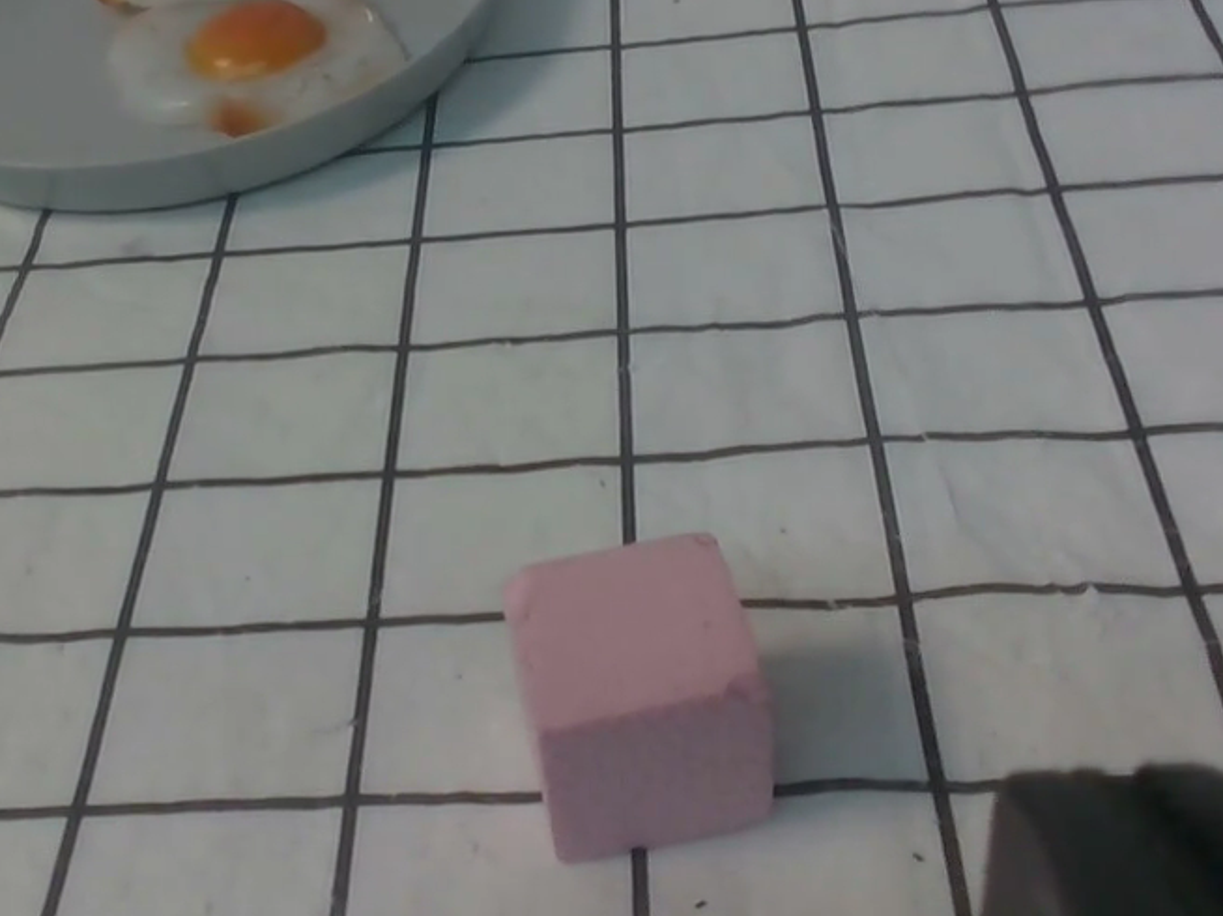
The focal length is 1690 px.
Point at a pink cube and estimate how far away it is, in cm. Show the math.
Position in the image: (631, 632)
Edges: (613, 548), (676, 842)
Size in the image = sqrt((676 - 613)**2 + (842 - 548)**2) = 301 px
True size ~ 4.8 cm
Distance from the camera = focal length * true size / size in the image = 1690 * 4.8 / 301 = 27.0 cm
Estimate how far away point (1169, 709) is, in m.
0.28
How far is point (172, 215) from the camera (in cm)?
42.2
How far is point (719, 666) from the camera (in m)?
0.25
